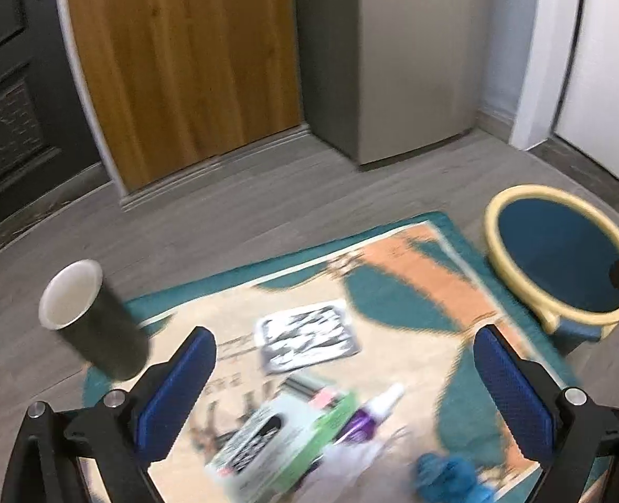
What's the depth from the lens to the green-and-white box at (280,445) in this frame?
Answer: 21.6 centimetres
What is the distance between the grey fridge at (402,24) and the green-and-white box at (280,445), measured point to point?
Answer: 88.0 centimetres
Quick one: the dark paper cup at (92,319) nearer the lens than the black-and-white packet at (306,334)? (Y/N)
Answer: Y
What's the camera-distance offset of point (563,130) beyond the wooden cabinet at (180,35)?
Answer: 41.6 centimetres
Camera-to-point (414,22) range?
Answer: 65.7 centimetres
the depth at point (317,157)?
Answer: 101.1 centimetres
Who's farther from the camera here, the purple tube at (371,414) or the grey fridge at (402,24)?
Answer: the grey fridge
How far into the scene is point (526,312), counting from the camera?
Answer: 29.8 centimetres
